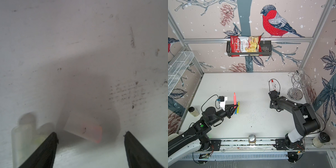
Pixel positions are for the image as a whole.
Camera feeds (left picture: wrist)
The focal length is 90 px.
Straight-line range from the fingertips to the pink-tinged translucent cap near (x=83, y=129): 1 centimetre.
